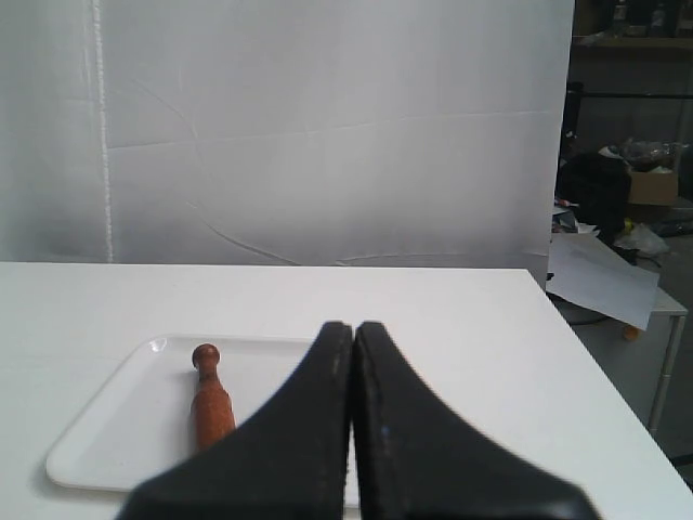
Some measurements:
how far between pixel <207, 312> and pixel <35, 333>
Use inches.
7 inches
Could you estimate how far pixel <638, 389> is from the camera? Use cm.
99 centimetres
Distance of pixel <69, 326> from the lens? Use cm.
58 centimetres
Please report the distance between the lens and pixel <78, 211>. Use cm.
81 centimetres
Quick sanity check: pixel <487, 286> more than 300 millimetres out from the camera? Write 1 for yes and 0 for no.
1
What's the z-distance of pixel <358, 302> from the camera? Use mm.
639 millimetres
